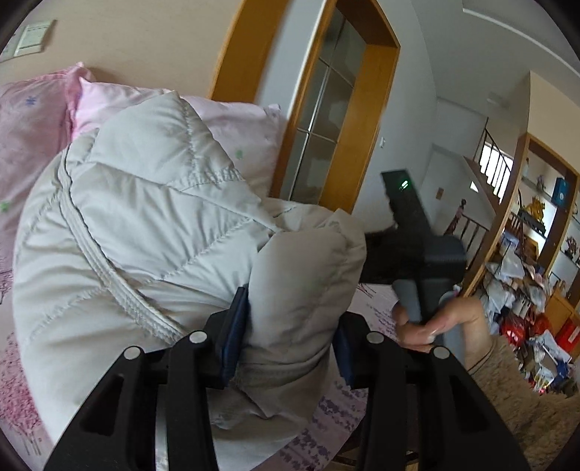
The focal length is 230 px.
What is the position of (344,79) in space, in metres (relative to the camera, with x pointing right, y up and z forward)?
(0.408, 1.161, 1.380)

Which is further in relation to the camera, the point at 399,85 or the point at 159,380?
the point at 399,85

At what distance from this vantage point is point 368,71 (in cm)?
135.3

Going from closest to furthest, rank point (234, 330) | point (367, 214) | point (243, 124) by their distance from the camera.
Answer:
point (234, 330)
point (243, 124)
point (367, 214)

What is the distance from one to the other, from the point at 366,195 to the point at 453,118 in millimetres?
3143

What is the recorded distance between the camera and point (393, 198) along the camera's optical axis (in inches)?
7.37

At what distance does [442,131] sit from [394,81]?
276.5cm

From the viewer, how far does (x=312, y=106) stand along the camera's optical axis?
129.9 cm

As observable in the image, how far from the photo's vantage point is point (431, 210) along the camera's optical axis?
150.48 inches

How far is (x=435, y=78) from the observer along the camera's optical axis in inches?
89.02

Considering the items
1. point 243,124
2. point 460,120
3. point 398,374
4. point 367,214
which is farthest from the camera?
point 460,120

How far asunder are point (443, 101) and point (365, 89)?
291.9 centimetres

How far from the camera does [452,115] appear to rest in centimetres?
292.7

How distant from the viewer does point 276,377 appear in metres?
0.087

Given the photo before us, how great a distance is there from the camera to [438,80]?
2279mm

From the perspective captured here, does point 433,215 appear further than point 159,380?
Yes

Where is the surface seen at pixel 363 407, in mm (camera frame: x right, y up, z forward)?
(94, -217, 217)

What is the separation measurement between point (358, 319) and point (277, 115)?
2.094 ft

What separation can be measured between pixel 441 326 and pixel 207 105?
0.527m

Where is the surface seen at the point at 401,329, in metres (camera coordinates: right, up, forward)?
(0.093, -0.078, 0.162)

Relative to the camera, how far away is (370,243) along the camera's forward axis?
0.561 ft

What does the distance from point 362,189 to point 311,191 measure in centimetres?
39.7

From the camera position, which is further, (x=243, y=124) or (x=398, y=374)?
(x=243, y=124)
